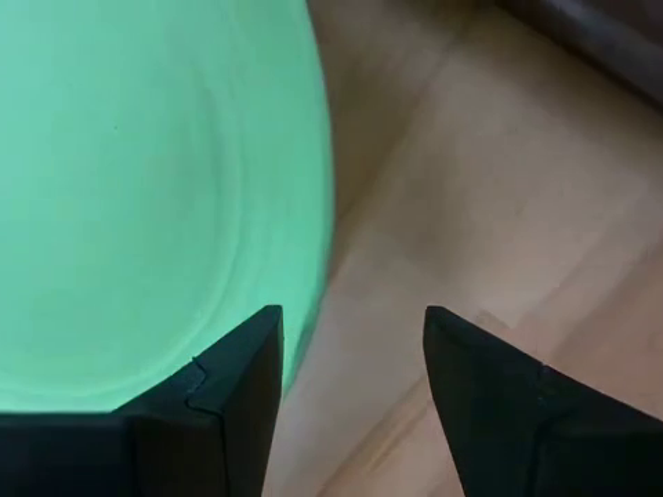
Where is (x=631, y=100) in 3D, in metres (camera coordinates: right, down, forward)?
(0.078, -0.039, 0.118)

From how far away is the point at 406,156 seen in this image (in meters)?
0.13

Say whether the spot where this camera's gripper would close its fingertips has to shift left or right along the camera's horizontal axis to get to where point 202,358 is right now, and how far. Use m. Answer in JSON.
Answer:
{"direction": "left", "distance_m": 0.029}

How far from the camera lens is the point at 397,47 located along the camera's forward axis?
0.405 ft

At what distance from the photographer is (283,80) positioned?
12.9 cm

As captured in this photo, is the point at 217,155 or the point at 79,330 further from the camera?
the point at 79,330

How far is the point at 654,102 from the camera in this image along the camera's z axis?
10.4 cm

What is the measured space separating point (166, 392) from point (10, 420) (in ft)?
0.10

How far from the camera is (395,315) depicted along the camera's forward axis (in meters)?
0.15

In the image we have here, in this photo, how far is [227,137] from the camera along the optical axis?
0.14 meters

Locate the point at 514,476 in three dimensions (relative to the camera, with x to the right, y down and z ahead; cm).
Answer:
(2.8, 3.5, 6.8)

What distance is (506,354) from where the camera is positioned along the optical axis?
79 mm

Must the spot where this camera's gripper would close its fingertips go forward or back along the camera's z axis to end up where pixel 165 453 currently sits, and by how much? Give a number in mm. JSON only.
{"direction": "back", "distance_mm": 69}

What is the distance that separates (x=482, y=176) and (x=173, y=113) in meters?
0.10

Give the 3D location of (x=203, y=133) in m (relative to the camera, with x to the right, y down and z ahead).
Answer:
(-0.039, -0.036, 0.137)

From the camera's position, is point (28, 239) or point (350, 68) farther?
point (28, 239)

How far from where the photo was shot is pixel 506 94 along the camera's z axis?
0.12 m

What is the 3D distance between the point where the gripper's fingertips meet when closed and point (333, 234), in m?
0.04

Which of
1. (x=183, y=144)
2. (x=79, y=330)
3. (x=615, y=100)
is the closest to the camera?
(x=615, y=100)

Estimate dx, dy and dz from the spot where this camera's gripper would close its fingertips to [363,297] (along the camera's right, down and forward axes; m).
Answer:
(0.003, -0.004, 0.037)

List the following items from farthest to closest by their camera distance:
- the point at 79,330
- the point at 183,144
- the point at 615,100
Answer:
1. the point at 79,330
2. the point at 183,144
3. the point at 615,100

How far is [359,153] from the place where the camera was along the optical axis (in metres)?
0.13

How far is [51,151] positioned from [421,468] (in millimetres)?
171

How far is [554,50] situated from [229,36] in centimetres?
8.8

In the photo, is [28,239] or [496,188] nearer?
[496,188]

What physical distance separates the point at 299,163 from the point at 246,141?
18 millimetres

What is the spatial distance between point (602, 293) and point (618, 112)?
0.169 ft
